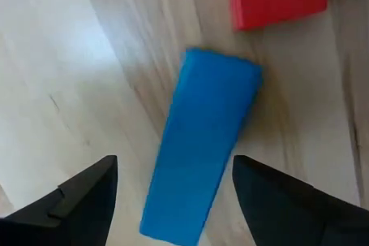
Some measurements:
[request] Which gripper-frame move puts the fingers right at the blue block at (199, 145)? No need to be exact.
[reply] Right by 1cm, up by 1cm, forward by 1cm.
